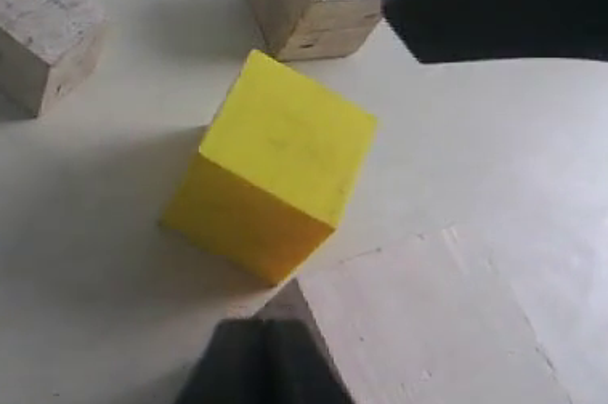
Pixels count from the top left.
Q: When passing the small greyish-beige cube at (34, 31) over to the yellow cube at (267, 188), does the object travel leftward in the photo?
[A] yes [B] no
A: [B] no
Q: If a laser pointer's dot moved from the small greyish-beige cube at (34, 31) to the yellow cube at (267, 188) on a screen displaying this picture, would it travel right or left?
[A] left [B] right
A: [B] right
